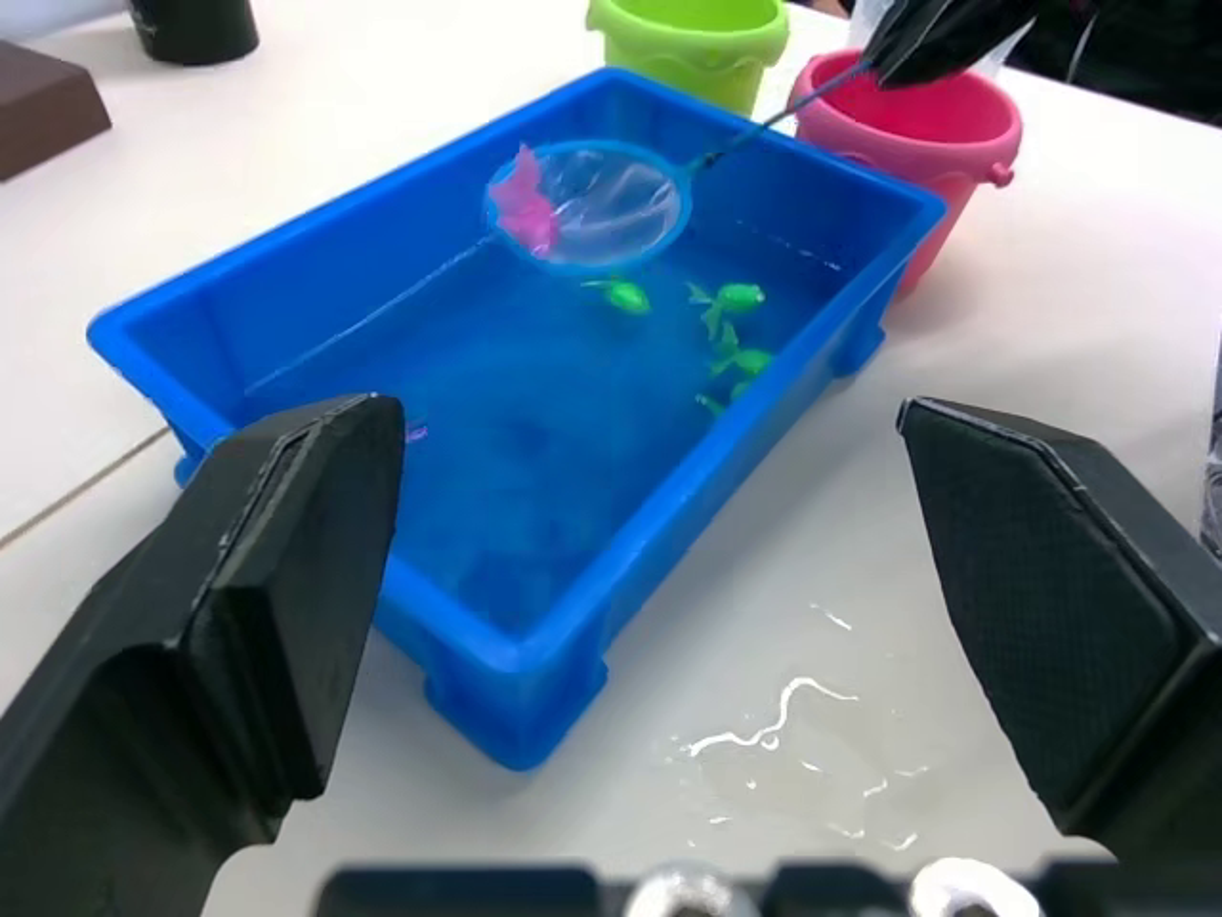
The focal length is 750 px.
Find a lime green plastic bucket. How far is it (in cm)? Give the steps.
Location: (692, 37)
Edges: (604, 59), (779, 59)
Apparent size = 779 − 604 = 175 px
True size ≈ 9.7 cm
Distance from the camera = focal length × true size / apparent size = 750 × 9.7 / 175 = 41.6 cm
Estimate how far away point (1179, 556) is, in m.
0.061
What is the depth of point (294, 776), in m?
0.067
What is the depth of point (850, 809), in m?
0.218
